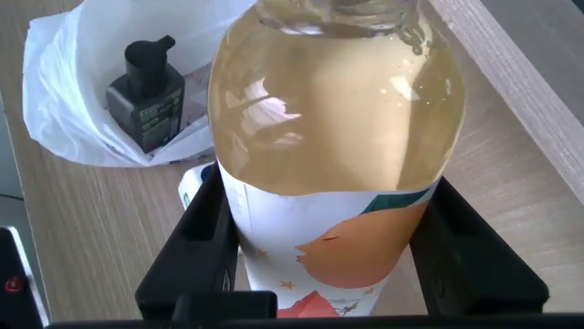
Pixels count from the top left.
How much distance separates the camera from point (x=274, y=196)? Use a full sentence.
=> Point (x=274, y=196) sits 6.9 cm from the camera.
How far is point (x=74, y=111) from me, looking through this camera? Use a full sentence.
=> The distance between the lens and point (x=74, y=111) is 25.7 cm.
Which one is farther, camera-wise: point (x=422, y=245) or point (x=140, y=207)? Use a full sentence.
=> Of point (x=422, y=245) and point (x=140, y=207), the one with the larger depth is point (x=140, y=207).
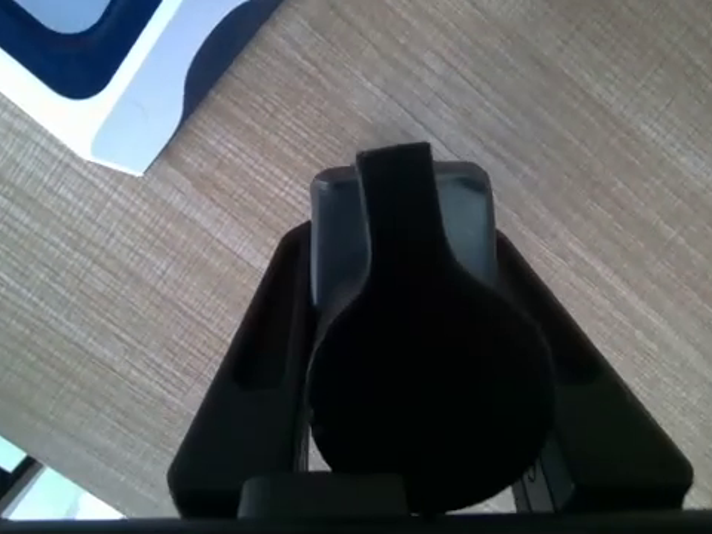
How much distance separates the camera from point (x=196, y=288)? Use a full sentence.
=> Point (x=196, y=288) sits 19.1 cm from the camera.
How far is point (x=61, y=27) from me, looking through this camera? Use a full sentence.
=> The distance between the lens and point (x=61, y=27) is 12.2 cm.
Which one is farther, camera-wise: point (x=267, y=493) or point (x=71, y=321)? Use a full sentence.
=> Of point (x=267, y=493) and point (x=71, y=321), the one with the larger depth is point (x=71, y=321).
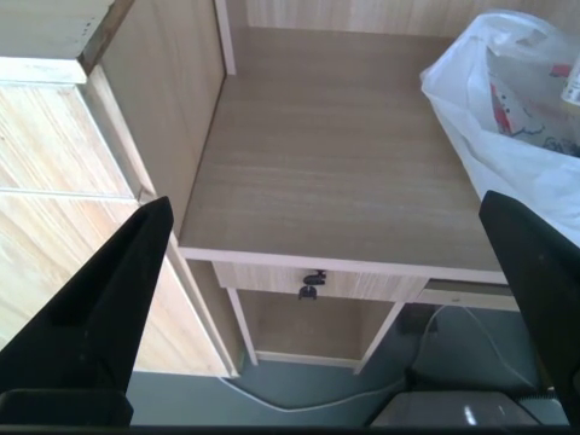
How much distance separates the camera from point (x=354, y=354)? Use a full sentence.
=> Point (x=354, y=354) sits 100.2 cm from the camera.
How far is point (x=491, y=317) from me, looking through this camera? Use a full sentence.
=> The distance between the lens and point (x=491, y=317) is 117.6 cm.
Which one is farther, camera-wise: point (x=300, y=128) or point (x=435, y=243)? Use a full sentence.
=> Of point (x=300, y=128) and point (x=435, y=243), the one with the larger depth is point (x=300, y=128).
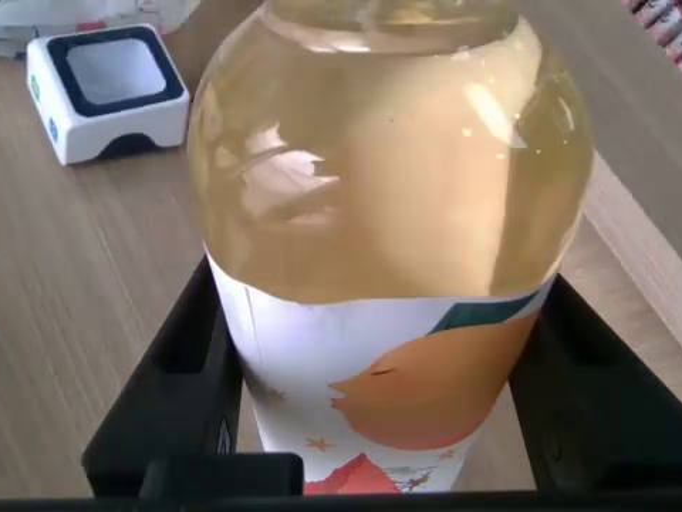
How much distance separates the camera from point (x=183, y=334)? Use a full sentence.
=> Point (x=183, y=334) sits 8.7 cm from the camera.
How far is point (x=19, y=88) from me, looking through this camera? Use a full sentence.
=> The distance between the lens and point (x=19, y=88) is 40.3 cm.
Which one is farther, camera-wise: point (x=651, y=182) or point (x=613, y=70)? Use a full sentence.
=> Of point (x=651, y=182) and point (x=613, y=70), the one with the larger depth is point (x=613, y=70).
